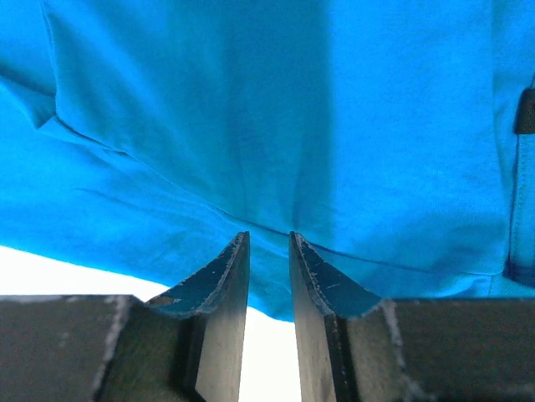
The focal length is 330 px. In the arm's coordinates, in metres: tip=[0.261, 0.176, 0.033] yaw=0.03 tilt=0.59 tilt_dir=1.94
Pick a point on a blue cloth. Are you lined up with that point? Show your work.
Blue cloth: pixel (171, 126)
Spot straight below the gripper: (273, 231)
Offset right in the image: about -0.047 m
Offset up in the image: about 0.049 m
Image right, in the arm's axes = (cos(yaw), sin(yaw)) = (cos(0.03), sin(0.03)) = (1.000, 0.030)
Image up, in the arm's axes = (-sin(yaw), cos(yaw)) = (-0.030, 1.000)
Move = offset right * image right + offset up * image up = -0.047 * (1.000, 0.030) + 0.049 * (-0.030, 1.000) = (-0.048, 0.048) m
Target = tip + move = (0.261, 0.176) + (-0.048, 0.048) = (0.213, 0.224) m
Length of the move = sqrt((-0.048)^2 + 0.048^2) = 0.068 m
Lined up (within 0.02 m)? 0.068 >= 0.02, so no
